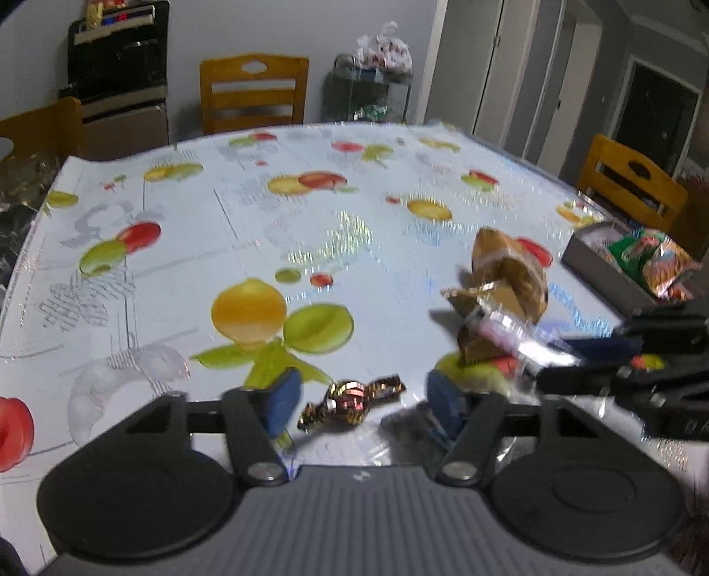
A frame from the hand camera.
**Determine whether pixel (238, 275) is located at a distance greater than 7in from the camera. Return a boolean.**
True

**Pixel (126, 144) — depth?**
Approx. 28.3in

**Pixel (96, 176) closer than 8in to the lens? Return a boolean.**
False

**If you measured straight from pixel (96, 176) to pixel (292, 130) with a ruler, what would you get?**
Approx. 14.3in

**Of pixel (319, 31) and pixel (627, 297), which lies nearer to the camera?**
Pixel (627, 297)

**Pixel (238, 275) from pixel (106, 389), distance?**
Approx. 5.2in

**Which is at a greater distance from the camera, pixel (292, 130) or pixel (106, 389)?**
Pixel (292, 130)

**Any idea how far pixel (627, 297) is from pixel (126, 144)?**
Approx. 45.9in

